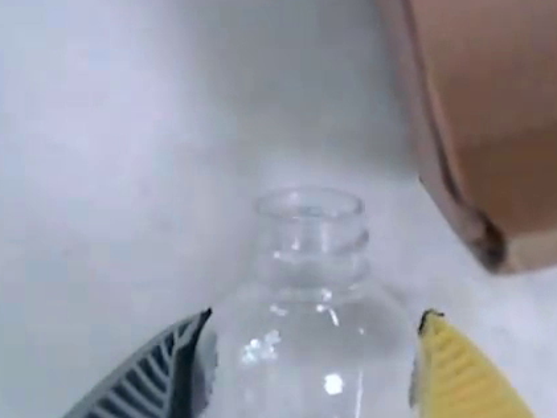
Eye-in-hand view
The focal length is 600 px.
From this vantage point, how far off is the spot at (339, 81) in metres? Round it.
0.12 meters.
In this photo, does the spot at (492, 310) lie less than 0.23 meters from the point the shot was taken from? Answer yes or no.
Yes.
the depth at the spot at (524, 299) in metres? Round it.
0.12 meters.
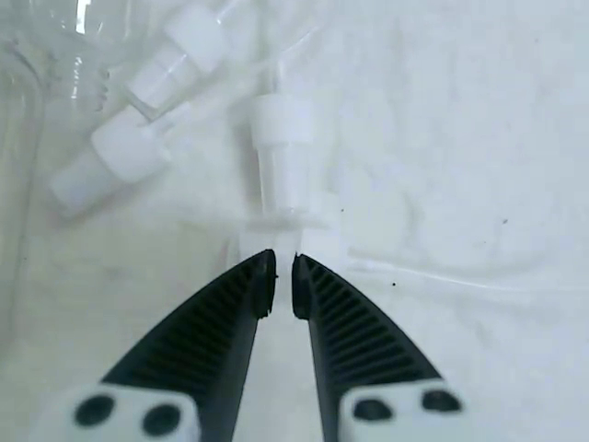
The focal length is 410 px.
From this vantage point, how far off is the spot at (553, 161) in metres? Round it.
0.19 meters.
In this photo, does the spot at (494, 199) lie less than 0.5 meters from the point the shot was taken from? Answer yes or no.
Yes.
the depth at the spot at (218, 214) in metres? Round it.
0.18 meters.
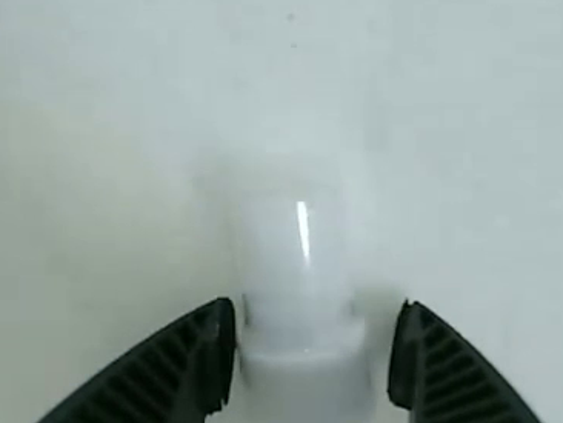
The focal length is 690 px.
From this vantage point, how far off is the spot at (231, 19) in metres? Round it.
0.14 meters.
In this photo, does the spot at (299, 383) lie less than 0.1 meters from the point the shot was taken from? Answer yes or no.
No.
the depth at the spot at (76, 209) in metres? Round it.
0.15 meters.
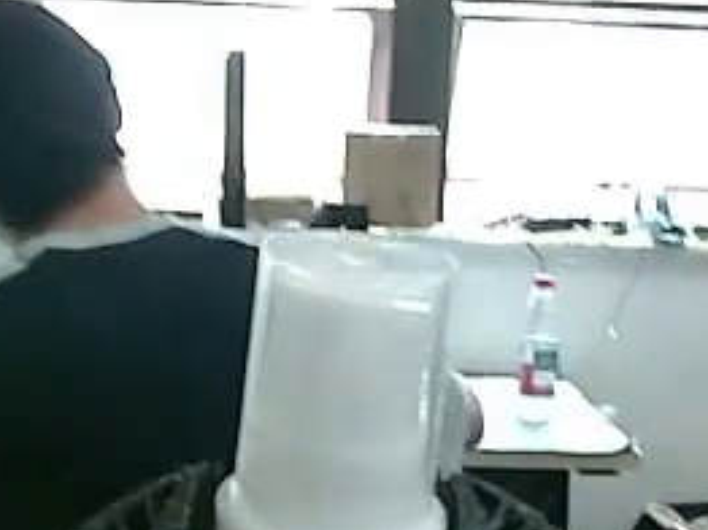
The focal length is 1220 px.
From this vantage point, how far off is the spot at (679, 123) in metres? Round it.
2.55 meters.
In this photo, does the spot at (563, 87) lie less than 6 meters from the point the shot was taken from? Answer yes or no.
Yes.
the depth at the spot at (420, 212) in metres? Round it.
2.39 meters.
